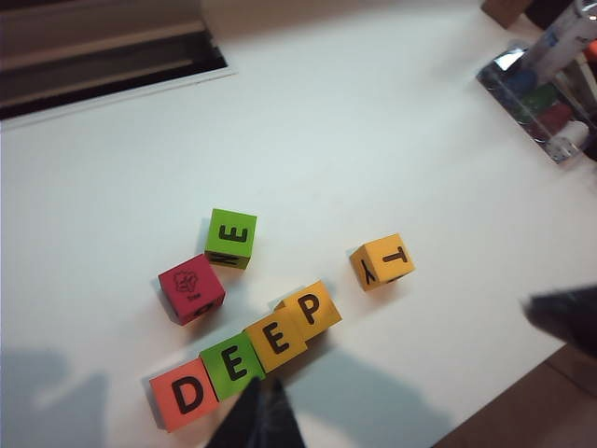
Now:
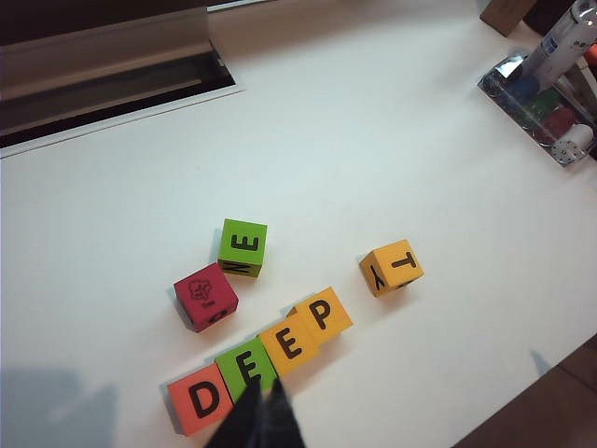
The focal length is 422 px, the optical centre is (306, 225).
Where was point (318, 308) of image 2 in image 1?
[307, 302]
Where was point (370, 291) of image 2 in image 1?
[360, 285]
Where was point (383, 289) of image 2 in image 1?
[373, 284]
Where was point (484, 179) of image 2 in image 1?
[478, 174]
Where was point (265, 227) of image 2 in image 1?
[255, 218]
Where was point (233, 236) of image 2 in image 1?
[221, 227]
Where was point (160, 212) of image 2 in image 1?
[146, 199]
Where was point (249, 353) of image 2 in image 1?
[235, 347]
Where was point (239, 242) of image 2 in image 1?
[227, 233]
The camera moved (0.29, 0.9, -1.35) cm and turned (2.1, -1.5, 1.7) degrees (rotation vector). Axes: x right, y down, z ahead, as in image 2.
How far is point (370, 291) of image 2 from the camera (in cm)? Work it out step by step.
Same point in image 1: (360, 285)
Lens distortion: small
Without the rotation = (360, 285) rotated by (-2.1, 1.5, -1.7) degrees = (374, 299)
Disparity in y = 299 - 291 = 8 px, too small to triangulate
Depth ≈ 55.0 cm
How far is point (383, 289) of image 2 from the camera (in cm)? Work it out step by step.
Same point in image 1: (373, 284)
Lens distortion: small
Without the rotation = (373, 284) rotated by (-2.1, 1.5, -1.7) degrees = (387, 298)
Disparity in y = 298 - 289 = 9 px, too small to triangulate
Depth ≈ 52.0 cm
